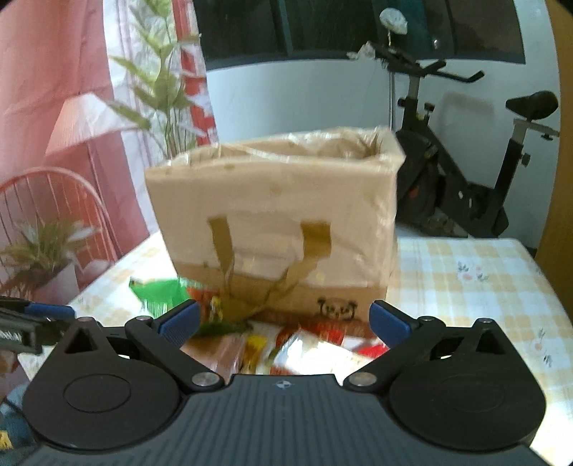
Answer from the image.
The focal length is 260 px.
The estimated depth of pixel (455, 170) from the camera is 0.989 m.
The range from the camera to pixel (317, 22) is 1.231 m.
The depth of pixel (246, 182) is 0.253 m.
